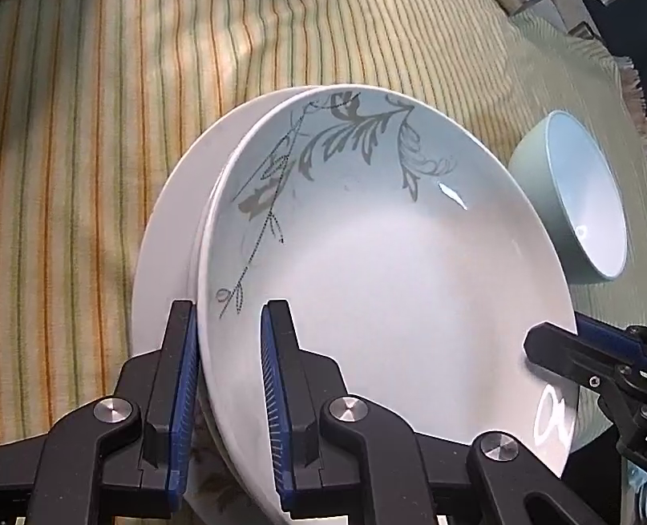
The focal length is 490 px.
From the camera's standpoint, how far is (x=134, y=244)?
0.542ft

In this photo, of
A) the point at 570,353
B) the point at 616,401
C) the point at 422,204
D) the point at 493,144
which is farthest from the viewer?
the point at 493,144

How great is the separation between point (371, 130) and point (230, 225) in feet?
0.263

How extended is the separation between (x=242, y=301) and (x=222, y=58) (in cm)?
11.7

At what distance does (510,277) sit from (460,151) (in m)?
0.065

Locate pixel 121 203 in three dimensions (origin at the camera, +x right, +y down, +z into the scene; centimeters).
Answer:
(-7.2, -2.0, 16.6)

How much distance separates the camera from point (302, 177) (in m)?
0.178

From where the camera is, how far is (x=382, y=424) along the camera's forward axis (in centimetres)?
8.1

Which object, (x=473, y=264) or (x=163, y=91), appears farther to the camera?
(x=473, y=264)

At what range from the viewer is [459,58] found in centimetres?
33.5

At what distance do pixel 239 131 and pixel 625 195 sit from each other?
496mm

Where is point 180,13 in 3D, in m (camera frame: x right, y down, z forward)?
(-0.063, -0.113, 0.197)

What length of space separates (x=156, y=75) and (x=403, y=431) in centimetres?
16.8

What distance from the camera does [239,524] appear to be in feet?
0.445

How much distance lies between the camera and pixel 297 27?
23.7 cm

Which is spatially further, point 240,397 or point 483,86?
point 483,86

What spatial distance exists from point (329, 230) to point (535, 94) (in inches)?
12.82

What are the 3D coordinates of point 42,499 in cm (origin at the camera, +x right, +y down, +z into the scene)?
(-3.7, 3.5, 5.6)

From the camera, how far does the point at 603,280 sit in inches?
10.26

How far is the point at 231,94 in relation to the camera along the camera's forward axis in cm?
20.1

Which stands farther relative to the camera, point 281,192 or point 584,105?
point 584,105

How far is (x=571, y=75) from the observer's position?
484 millimetres

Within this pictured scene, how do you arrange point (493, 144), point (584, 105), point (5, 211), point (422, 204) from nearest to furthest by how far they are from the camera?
point (5, 211) → point (422, 204) → point (493, 144) → point (584, 105)
